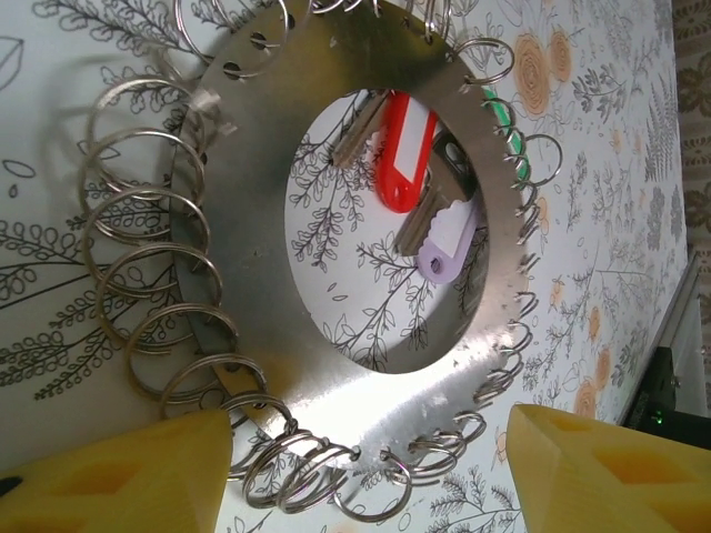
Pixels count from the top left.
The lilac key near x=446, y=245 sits 8.4 cm from the gripper's fingertips.
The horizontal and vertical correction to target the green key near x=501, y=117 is 5.6 cm to the right and 5.0 cm up.
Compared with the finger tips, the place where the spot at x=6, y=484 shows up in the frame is lower.
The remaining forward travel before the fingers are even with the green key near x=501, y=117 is 11.6 cm.
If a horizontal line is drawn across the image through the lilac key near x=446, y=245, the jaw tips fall below it.
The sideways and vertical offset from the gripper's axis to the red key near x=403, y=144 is 1.2 cm to the right and 4.7 cm up.
